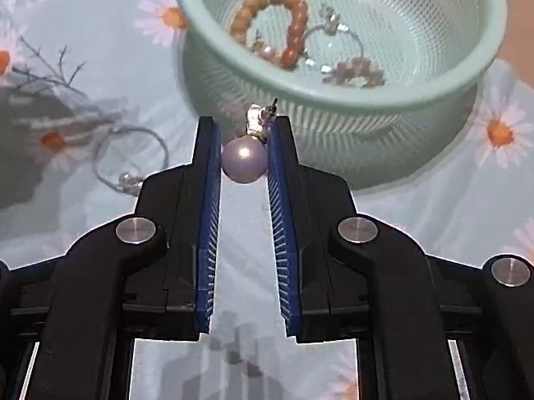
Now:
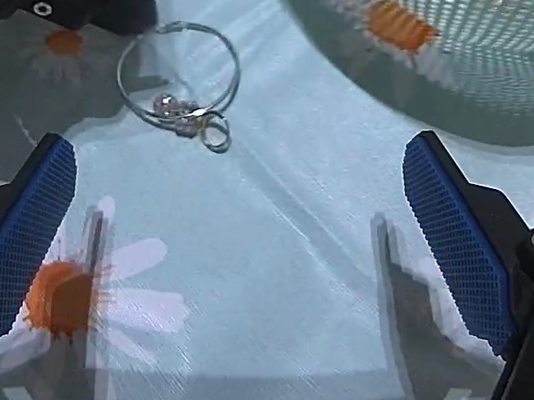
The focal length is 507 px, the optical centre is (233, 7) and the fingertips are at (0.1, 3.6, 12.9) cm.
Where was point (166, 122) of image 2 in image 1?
[127, 189]
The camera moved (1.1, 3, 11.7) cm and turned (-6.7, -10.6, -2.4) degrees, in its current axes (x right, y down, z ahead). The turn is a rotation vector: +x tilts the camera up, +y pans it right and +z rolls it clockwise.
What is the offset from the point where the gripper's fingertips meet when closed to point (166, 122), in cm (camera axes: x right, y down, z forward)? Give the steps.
In image 1: (127, 189)
Lens distortion: too large to triangulate
Depth by eye ≈ 16.7 cm
Right of the camera = (x - centre x) · depth / focal length = (166 - 233) · 16.7 / 507 = -2.2 cm
Down from the camera = (y - centre y) · depth / focal length = (122 - 7) · 16.7 / 507 = 3.8 cm
From the fingertips = (right, down, depth) - fingertips = (-2.2, 3.8, 16.7) - (0.1, 3.6, 12.9) = (-2.3, 0.2, 3.8) cm
Is that point where the fingertips would close? no
